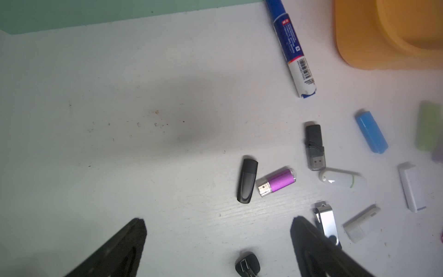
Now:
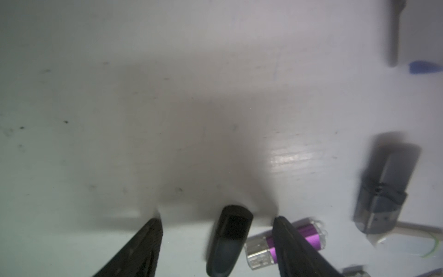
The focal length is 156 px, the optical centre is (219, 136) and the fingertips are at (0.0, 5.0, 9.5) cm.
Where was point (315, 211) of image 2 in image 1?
[288, 162]
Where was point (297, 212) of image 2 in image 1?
[280, 163]
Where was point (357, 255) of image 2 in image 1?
[318, 192]
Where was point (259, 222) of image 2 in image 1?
[261, 168]
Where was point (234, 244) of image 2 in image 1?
[250, 175]
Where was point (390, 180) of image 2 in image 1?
[313, 140]
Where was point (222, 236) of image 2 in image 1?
[245, 171]
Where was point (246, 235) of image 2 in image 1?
[256, 172]
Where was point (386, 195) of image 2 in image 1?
[314, 147]
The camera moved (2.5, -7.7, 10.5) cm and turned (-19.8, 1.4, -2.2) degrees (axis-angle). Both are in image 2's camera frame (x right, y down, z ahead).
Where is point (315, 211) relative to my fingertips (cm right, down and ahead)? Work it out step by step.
In image 1: (288, 162)
Lens distortion: small
With the camera's turn undone = (288, 162) rotated by (19.8, -1.4, 2.2) degrees = (283, 110)
Disparity in y = 110 - 211 = -101 px
Pixels from centre = 110 - 136 = -26 px
Depth = (focal length × move down - pixels from centre × move ahead) / disparity = (156 × (-7.7) - (-26) × 10.5) / (-101) = (-1201.2 - (-273)) / (-101) = -928.2 / (-101) = 9.2 cm
Right of the camera ≈ 5.6 cm
Down from the camera ≈ 4.1 cm
Offset = (right, down, depth) - fingertips = (5.6, 4.1, 9.2) - (0.0, 5.0, 9.5) = (5.6, -0.9, -0.3) cm
Would closing now pinch that exact spot? no
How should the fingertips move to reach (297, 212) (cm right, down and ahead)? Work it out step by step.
In image 1: (280, 163)
Lens distortion: small
With the camera's turn undone = (280, 163) rotated by (19.8, -1.4, 2.2) degrees = (275, 111)
Disparity in y = 111 - 212 = -101 px
Pixels from centre = 111 - 136 = -25 px
Depth = (focal length × move down - pixels from centre × move ahead) / disparity = (156 × (-7.7) - (-25) × 10.5) / (-101) = (-1201.2 - (-262.5)) / (-101) = -938.7 / (-101) = 9.3 cm
Right of the camera ≈ 4.7 cm
Down from the camera ≈ 4.2 cm
Offset = (right, down, depth) - fingertips = (4.7, 4.2, 9.3) - (0.0, 5.0, 9.5) = (4.7, -0.8, -0.2) cm
Would closing now pinch that exact spot? maybe
